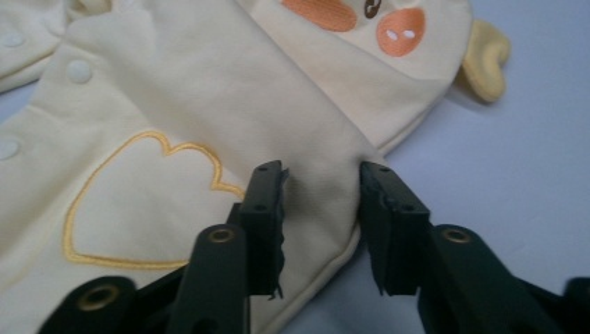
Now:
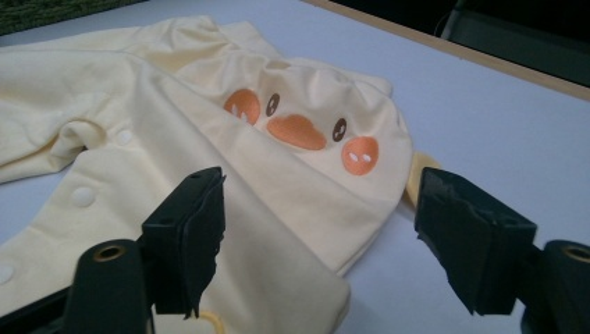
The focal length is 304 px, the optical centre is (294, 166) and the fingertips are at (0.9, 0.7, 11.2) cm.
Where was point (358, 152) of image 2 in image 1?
[397, 29]
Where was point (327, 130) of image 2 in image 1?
[357, 3]
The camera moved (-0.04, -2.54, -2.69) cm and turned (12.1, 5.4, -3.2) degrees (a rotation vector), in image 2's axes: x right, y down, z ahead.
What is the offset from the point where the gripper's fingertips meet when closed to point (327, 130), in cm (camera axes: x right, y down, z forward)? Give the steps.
Match in image 1: (357, 3)
Lens distortion: small
Without the rotation = (357, 3) rotated by (-12.1, -5.4, 3.2) degrees = (330, 83)
Parallax in y = 83 - 130 = -47 px
Pixels from centre = 83 - 166 = -83 px
Depth = (focal length * move down - pixels from centre * move ahead) / parallax = (304 * (-2.54) - (-83) * (-2.69)) / (-47) = (-772.16 - 223.27) / (-47) = -995.43 / (-47) = 21.2 cm
Right of the camera = (x - centre x) * depth / focal length = (327 - 294) * 21.2 / 304 = 2.3 cm
Down from the camera = (y - centre y) * depth / focal length = (130 - 166) * 21.2 / 304 = -2.5 cm
From the fingertips = (right, down, depth) - fingertips = (2.3, -2.5, 21.2) - (0.9, 0.7, 11.2) = (1.4, -3.2, 10.0) cm
Between the fingers? no
